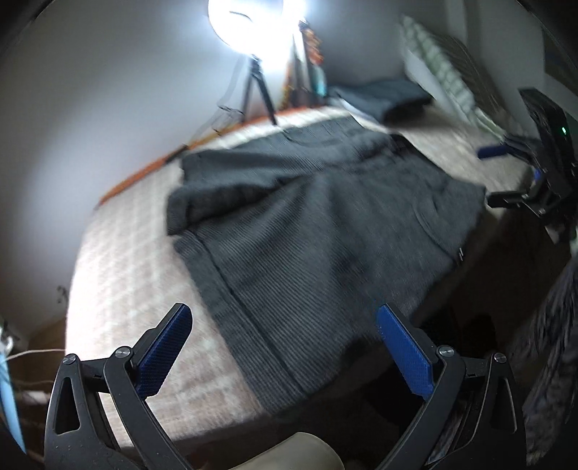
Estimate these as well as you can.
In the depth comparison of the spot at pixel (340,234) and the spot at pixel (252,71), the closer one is the spot at pixel (340,234).
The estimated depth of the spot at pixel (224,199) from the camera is 276 mm.
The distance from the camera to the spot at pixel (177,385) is 156 mm.
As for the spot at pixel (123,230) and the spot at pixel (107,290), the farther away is the spot at pixel (123,230).
